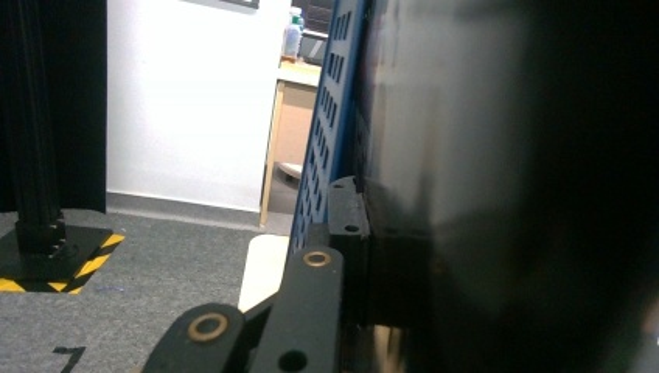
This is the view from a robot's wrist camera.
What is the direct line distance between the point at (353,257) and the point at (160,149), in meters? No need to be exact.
Estimated: 1.49 m.
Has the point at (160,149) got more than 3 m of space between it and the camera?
No.
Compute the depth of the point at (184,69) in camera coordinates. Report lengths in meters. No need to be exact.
About 1.27 m from the camera.
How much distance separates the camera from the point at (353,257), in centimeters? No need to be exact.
About 9 cm.
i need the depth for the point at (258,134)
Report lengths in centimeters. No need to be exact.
Approximately 141 cm.
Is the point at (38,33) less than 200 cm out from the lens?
Yes.
